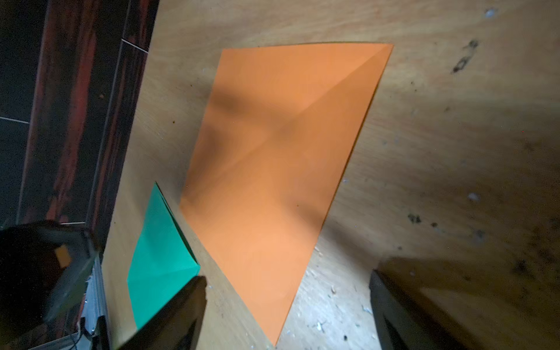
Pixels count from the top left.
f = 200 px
Quick one: in the hand's frame, is the orange sheet at (290,97) up or down from the tool line, and how far? Use a full sentence.
The gripper's vertical error to the orange sheet at (290,97), expressed in its own frame, is 7.0cm up.
The paper at (164,265) within 60cm of the fingers' ends? Write 1 for yes and 0 for no.
1
In the left-right direction, how far is the orange sheet at (290,97) from the fingers? Use a full sentence.
Relative to the jaws, the side-to-side position of the orange sheet at (290,97) is 0.4cm right.
how far forward along the gripper's pointing direction is the orange sheet at (290,97) relative to the finger tips
Use a full sentence.
The orange sheet at (290,97) lies ahead of the gripper tips, along the gripper axis, by 9.3cm.
